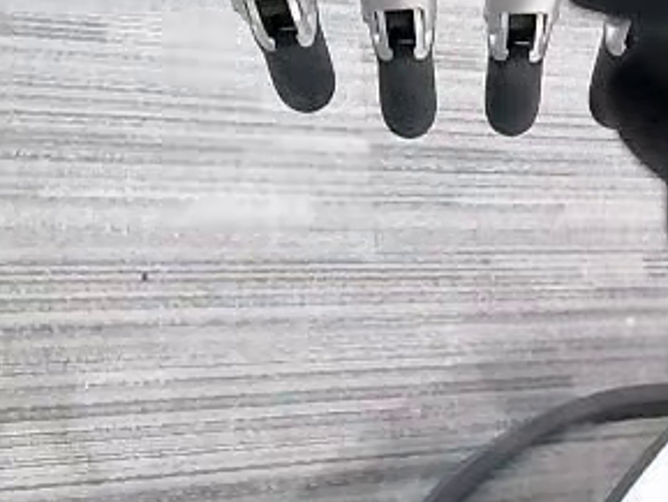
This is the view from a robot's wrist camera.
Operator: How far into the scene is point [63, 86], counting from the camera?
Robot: Approximately 0.640 meters.
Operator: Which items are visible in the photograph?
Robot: Robotic fingers, a streaked surface and a dark curved object
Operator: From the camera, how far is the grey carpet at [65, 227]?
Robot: Somewhere near 0.601 meters.
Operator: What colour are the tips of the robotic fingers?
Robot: Black
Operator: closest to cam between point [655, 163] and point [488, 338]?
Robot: Closer: point [655, 163]
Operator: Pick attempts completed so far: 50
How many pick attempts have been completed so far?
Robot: 50 pick attempts
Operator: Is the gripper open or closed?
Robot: Open, with the fingers extended
